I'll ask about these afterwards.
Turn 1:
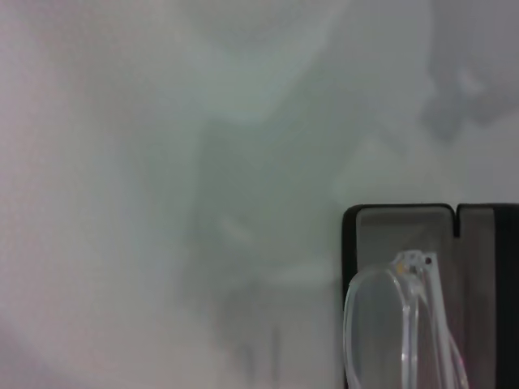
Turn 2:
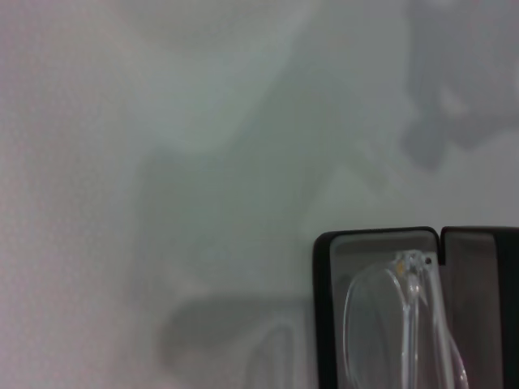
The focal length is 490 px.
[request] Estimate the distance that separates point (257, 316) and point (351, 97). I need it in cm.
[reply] about 11.8 centimeters
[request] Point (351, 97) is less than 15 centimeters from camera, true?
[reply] no
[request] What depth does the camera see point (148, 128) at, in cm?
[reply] about 20.7 centimeters
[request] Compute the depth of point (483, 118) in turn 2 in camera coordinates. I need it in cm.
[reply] about 28.8 centimeters
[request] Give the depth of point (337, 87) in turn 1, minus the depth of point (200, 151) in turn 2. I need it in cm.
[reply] 6.2 centimeters
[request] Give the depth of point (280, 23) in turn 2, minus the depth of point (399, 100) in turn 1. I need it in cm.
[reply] -5.6 centimeters
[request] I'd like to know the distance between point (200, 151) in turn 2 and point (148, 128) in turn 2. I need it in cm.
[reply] about 2.4 centimeters
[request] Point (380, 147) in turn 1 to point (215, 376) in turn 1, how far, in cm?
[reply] about 15.5 centimeters
